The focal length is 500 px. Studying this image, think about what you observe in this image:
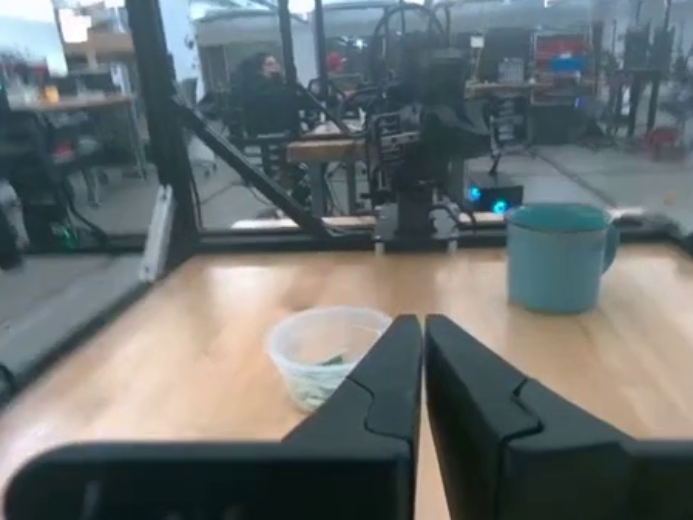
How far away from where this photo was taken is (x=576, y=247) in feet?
1.599

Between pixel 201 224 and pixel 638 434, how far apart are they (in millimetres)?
691

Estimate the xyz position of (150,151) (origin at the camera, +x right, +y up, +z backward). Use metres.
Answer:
(-0.288, 0.160, -0.759)

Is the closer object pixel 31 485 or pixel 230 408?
pixel 31 485

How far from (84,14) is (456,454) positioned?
4.733 m

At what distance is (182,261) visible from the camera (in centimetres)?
77.5

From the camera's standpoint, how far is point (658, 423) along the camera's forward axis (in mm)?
350

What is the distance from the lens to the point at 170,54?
2.350 feet

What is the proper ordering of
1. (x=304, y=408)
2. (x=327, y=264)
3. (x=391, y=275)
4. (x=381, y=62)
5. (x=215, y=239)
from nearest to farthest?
(x=304, y=408) → (x=381, y=62) → (x=391, y=275) → (x=327, y=264) → (x=215, y=239)

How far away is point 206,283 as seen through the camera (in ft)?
2.248

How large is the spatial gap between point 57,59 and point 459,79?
14.354 feet

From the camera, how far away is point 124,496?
36mm

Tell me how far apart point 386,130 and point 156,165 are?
0.388 metres

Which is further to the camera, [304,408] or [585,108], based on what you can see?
[585,108]

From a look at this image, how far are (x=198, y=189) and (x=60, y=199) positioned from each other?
0.227 m

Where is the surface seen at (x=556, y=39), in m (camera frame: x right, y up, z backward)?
(1.782, 1.872, -4.130)

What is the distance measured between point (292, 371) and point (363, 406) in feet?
1.022

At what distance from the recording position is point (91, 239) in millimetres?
842

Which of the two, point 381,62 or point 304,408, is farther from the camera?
point 381,62

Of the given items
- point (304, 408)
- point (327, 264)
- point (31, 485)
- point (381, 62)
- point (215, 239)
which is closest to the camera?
point (31, 485)

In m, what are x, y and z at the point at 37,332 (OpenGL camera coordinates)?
(-0.335, -0.079, -0.565)

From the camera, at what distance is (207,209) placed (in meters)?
0.821

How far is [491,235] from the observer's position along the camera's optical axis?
0.733 meters
